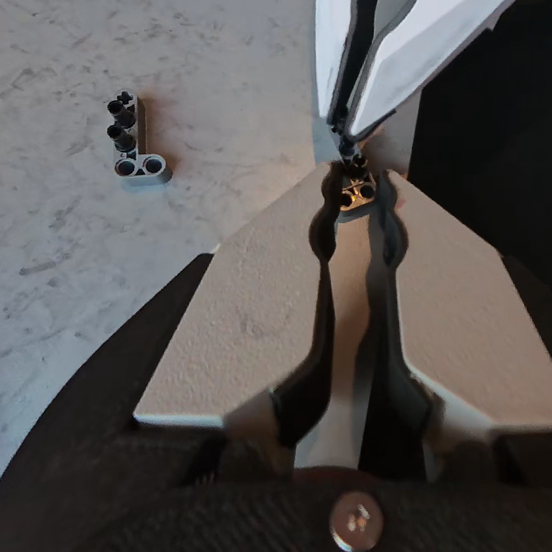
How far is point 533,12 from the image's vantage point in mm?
230

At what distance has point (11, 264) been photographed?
152 mm

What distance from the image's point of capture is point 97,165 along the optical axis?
155 millimetres

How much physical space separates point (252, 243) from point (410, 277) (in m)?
0.04

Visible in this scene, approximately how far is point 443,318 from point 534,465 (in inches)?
1.08

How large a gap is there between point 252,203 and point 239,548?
11.0 cm

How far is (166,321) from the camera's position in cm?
8.7

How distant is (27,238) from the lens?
0.15 meters

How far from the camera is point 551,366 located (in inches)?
2.64

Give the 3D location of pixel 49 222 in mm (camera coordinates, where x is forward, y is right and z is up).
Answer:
(153, -68, 19)

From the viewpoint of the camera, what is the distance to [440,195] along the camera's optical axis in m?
0.25

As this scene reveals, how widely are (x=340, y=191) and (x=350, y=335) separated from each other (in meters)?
0.05

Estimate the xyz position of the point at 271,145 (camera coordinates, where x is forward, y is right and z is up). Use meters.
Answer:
(0.152, -0.001, 0.046)

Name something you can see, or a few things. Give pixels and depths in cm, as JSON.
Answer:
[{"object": "small grey beam", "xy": [357, 194], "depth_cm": 14.2}, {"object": "L-shaped grey beam", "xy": [134, 142], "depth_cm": 14.7}]

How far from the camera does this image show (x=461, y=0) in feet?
0.30
